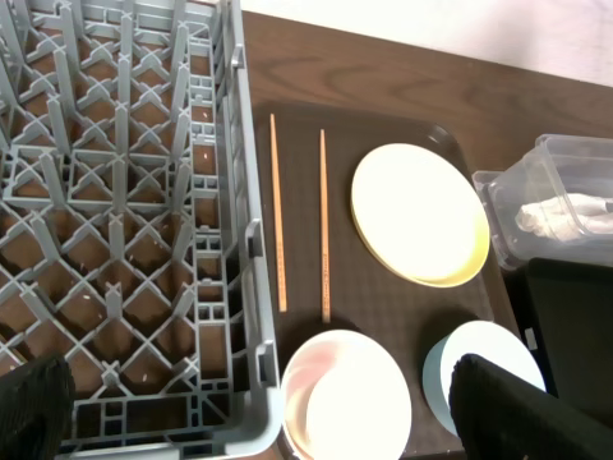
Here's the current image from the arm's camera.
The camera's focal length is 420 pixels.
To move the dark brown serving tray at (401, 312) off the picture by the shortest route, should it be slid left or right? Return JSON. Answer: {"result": "right"}
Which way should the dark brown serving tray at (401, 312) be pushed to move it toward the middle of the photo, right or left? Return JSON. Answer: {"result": "left"}
